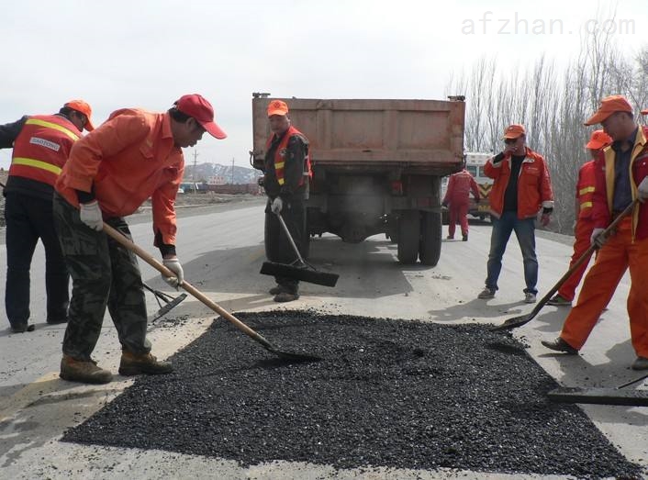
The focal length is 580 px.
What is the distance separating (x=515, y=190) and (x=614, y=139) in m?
2.16

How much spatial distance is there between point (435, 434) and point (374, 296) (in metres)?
3.74

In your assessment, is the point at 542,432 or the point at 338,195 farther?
the point at 338,195

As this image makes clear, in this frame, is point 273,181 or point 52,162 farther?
point 273,181

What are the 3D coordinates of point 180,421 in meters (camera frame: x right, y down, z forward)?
(-0.73, 0.93, 2.95)

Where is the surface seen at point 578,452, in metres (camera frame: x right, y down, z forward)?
(1.20, 1.00, 2.72)

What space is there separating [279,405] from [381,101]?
5.65m

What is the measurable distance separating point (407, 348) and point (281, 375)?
1070mm

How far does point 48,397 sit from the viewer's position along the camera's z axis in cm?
332

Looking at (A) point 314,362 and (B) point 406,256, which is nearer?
(A) point 314,362

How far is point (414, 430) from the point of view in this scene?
287 centimetres

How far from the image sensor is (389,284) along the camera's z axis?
7434 mm

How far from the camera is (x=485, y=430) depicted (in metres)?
2.90

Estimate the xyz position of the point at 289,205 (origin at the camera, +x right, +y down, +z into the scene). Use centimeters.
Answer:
(-38, -39, 645)

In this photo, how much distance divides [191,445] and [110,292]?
4.66 feet

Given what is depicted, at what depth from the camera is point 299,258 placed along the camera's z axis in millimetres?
6012

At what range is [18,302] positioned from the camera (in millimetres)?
4758

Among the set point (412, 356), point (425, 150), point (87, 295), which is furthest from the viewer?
point (425, 150)

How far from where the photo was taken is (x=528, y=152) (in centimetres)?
643

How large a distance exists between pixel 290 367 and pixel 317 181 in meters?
4.65

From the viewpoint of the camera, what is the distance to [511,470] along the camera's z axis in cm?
256

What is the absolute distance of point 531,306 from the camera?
20.5 ft

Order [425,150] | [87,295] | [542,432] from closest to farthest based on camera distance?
[542,432] < [87,295] < [425,150]
